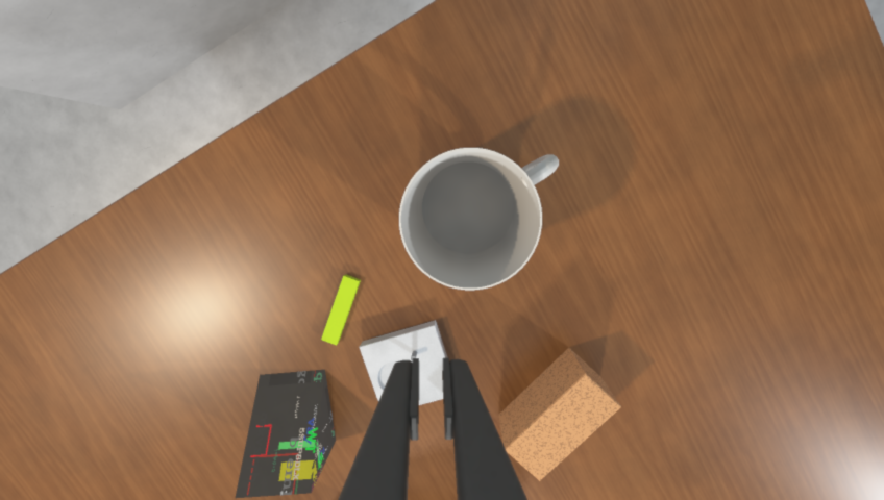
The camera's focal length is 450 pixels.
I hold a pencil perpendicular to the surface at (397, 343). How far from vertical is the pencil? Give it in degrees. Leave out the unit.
1
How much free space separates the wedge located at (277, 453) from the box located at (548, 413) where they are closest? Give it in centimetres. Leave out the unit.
15.0
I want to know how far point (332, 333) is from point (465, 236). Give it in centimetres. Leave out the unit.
14.3
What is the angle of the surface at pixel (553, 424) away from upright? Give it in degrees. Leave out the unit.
90
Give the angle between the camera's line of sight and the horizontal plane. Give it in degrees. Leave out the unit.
80
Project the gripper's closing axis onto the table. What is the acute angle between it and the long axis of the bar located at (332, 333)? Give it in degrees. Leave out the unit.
69
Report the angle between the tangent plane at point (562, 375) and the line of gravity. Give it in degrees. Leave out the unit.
0
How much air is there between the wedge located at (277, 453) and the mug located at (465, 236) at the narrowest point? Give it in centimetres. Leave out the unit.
15.3
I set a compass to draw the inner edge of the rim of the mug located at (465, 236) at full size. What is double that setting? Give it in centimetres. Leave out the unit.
8.3
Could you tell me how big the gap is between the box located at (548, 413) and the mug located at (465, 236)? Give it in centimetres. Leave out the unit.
10.8
